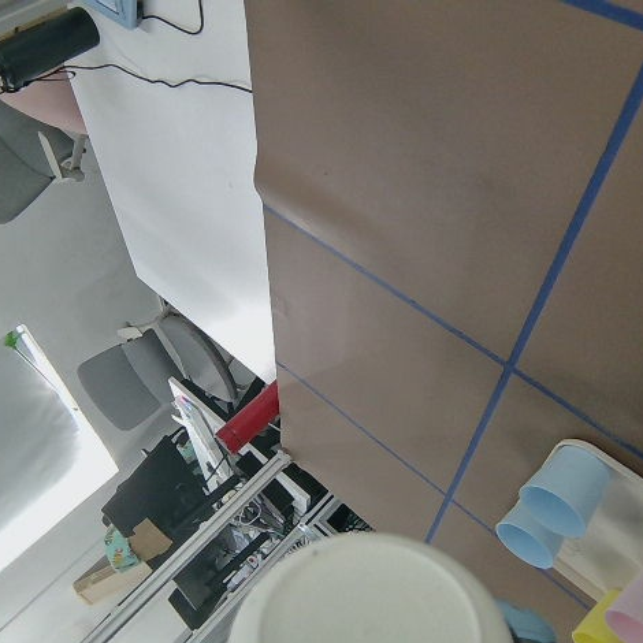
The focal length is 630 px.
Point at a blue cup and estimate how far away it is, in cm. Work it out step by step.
Pixel: (562, 495)
Edge pixels: (540, 523), (600, 461)
Size in the image = sqrt((600 - 540)**2 + (523 - 461)**2) = 86 px
Physical size ~ 9.8 cm
Depth = focal length * physical size / size in the image = 630 * 9.8 / 86 = 71.8 cm
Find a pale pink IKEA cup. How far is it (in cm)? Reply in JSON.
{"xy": [635, 621], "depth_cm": 73.3}
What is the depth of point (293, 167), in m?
0.77
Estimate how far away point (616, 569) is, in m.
0.83
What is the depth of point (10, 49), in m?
1.05
